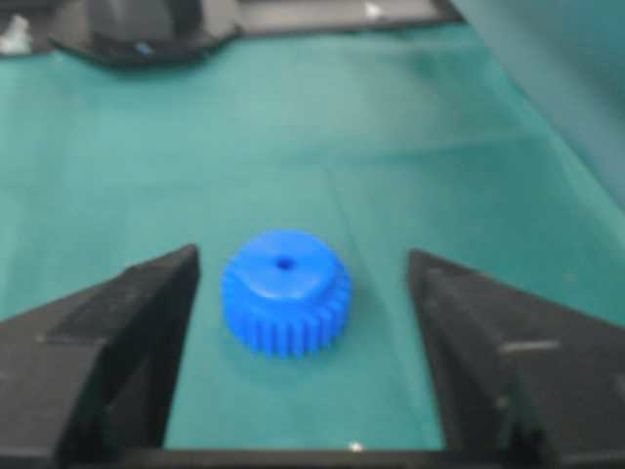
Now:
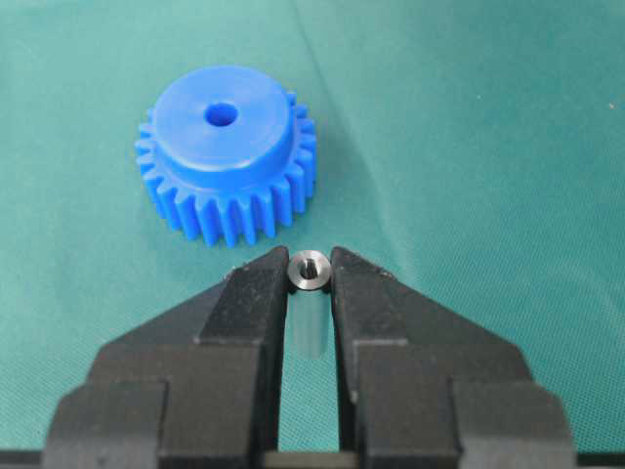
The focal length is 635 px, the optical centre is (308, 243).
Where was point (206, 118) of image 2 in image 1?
[274, 262]
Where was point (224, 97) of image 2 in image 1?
[288, 250]
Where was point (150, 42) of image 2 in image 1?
[230, 212]
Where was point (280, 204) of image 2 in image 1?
[323, 329]
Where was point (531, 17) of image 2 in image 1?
[513, 210]
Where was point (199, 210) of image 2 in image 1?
[263, 328]
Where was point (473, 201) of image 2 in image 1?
hidden
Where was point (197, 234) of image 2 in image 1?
[259, 348]
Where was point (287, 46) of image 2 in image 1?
[330, 220]
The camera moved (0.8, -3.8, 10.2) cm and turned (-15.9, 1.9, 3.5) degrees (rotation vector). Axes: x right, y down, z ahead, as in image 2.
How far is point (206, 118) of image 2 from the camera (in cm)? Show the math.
In image 1: (274, 262)
Lens distortion: small
Without the rotation = (274, 262) rotated by (15.9, -1.9, -3.5) degrees = (247, 85)
Disparity in x = 247 - 206 = 41 px
Pixels from centre = 247 - 308 = -61 px
Depth = (focal length · move right - pixels from centre · move ahead) / disparity = (635 · 0.8 - (-61) · 10.2) / 41 = (508 - (-622.2)) / 41 = 1130.2 / 41 = 27.6 cm
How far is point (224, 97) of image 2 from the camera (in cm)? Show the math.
In image 1: (288, 250)
Lens distortion: small
Without the rotation = (288, 250) rotated by (15.9, -1.9, -3.5) degrees = (261, 72)
Disparity in x = 261 - 224 = 37 px
Pixels from centre = 261 - 308 = -47 px
Depth = (focal length · move right - pixels from centre · move ahead) / disparity = (635 · 0.8 - (-47) · 10.2) / 37 = (508 - (-479.4)) / 37 = 987.4 / 37 = 26.7 cm
